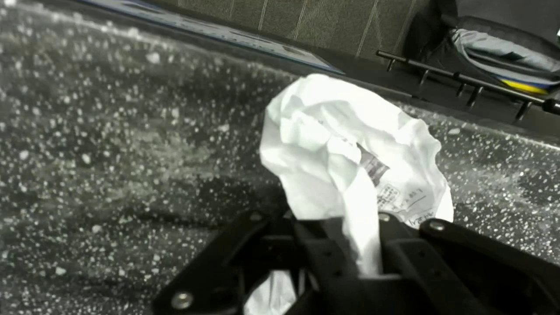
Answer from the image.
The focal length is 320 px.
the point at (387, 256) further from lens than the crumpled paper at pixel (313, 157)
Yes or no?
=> No
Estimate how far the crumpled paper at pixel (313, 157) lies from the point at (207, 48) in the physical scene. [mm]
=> 65 millimetres
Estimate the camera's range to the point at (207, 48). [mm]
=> 138 millimetres
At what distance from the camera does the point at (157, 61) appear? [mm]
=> 137 millimetres
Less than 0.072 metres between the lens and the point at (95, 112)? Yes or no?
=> No
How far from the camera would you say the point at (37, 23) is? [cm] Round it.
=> 13 centimetres
